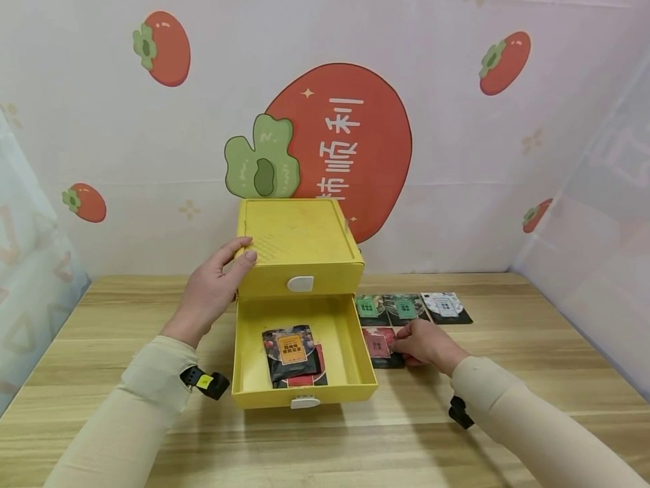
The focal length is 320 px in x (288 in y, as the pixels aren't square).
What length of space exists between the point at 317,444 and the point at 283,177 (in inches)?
18.47

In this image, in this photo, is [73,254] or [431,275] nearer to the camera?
[73,254]

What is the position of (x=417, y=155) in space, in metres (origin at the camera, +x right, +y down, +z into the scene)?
(0.164, -0.176, 0.589)

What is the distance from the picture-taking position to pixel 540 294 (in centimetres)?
76.5

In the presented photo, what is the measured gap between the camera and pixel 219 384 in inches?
14.71

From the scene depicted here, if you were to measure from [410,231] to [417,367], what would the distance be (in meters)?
0.299

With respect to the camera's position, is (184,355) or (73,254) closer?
(184,355)

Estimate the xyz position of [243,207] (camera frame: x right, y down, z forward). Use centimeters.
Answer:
(-14.6, -7.4, 56.2)

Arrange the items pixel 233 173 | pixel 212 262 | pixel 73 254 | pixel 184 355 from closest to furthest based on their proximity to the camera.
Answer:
pixel 184 355 → pixel 212 262 → pixel 233 173 → pixel 73 254

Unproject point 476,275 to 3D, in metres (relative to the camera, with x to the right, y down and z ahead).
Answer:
(0.370, 0.086, 0.824)

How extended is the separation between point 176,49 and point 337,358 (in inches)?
21.20

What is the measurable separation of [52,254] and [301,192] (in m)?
0.507

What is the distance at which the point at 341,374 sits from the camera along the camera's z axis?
0.472 meters

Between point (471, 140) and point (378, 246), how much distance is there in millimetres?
284

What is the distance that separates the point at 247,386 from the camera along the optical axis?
0.437 m

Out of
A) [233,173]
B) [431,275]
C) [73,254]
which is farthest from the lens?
[431,275]

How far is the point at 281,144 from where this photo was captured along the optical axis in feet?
1.745

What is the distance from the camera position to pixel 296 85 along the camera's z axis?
1.579 ft

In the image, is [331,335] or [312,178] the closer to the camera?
[331,335]

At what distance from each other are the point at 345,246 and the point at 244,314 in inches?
8.30

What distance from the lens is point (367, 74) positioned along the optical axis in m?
0.490

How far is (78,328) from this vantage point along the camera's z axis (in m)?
0.548

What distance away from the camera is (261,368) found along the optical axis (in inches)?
18.31
